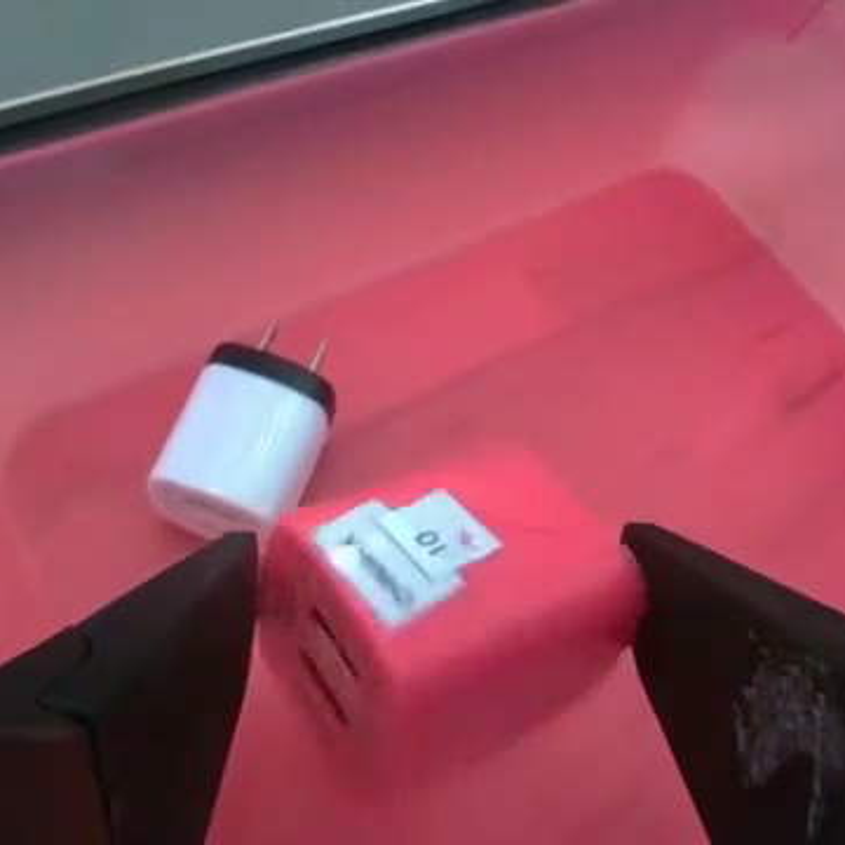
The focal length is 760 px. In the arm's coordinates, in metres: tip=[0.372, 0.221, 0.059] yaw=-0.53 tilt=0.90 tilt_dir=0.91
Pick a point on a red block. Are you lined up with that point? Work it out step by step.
Red block: at (442, 597)
Going straight down, the gripper lands at: (449, 563)
Offset right in the picture ≈ -0.006 m
Offset up in the picture ≈ -0.012 m
Picture right, in the arm's axes = (cos(yaw), sin(yaw)) = (cos(-0.53), sin(-0.53)) = (0.863, -0.506)
Picture up, in the arm's axes = (-sin(yaw), cos(yaw)) = (0.506, 0.863)
Move = offset right × picture right + offset up × picture up = -0.006 × (0.863, -0.506) + (-0.012) × (0.506, 0.863) = (-0.011, -0.007) m
Goal = tip + move = (0.372, 0.221) + (-0.011, -0.007) = (0.361, 0.214) m
Distance to move = √((-0.011)² + (-0.007)²) = 0.013 m
Lined up (within 0.02 m)? 0.013 < 0.02, so yes
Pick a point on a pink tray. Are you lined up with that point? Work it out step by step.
Pink tray: at (843, 374)
Going straight down, the gripper lands at: (449, 563)
Offset right in the picture ≈ 0.143 m
Offset up in the picture ≈ 0.094 m
Picture right, in the arm's axes = (cos(yaw), sin(yaw)) = (cos(-0.53), sin(-0.53)) = (0.863, -0.506)
Picture up, in the arm's axes = (-sin(yaw), cos(yaw)) = (0.506, 0.863)
Move = offset right × picture right + offset up × picture up = 0.143 × (0.863, -0.506) + 0.094 × (0.506, 0.863) = (0.171, 0.009) m
Goal = tip + move = (0.372, 0.221) + (0.171, 0.009) = (0.543, 0.230) m
Distance to move = √(0.171² + 0.009²) = 0.171 m
Lined up (within 0.02 m)? 0.171 ≥ 0.02, so no
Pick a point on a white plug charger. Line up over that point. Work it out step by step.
White plug charger: at (238, 442)
Going straight down, the gripper lands at: (449, 563)
Offset right in the picture ≈ -0.033 m
Offset up in the picture ≈ 0.035 m
Picture right, in the arm's axes = (cos(yaw), sin(yaw)) = (cos(-0.53), sin(-0.53)) = (0.863, -0.506)
Picture up, in the arm's axes = (-sin(yaw), cos(yaw)) = (0.506, 0.863)
Move = offset right × picture right + offset up × picture up = -0.033 × (0.863, -0.506) + 0.035 × (0.506, 0.863) = (-0.011, 0.047) m
Goal = tip + move = (0.372, 0.221) + (-0.011, 0.047) = (0.361, 0.268) m
Distance to move = √((-0.011)² + 0.047²) = 0.048 m
Lined up already (within 0.02 m)? 0.048 ≥ 0.02, so no
